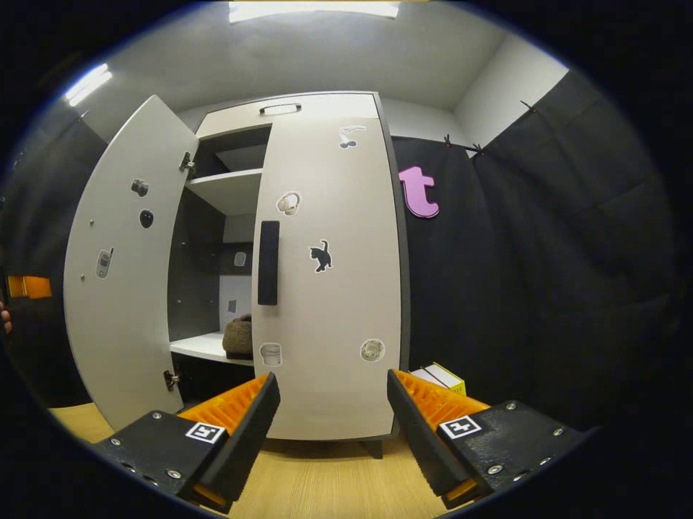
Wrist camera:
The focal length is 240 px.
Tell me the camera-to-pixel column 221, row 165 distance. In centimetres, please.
About 61.5 cm

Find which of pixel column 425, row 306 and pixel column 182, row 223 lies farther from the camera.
Pixel column 425, row 306

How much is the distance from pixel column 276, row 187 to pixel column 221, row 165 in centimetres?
About 39.9 cm

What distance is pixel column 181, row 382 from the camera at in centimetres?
About 36.3 cm

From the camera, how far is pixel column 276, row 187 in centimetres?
About 40.5 cm

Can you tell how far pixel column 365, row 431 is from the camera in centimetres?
About 31.6 cm

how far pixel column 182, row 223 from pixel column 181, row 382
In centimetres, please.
About 45.2 cm

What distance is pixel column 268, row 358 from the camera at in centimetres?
About 34.0 cm

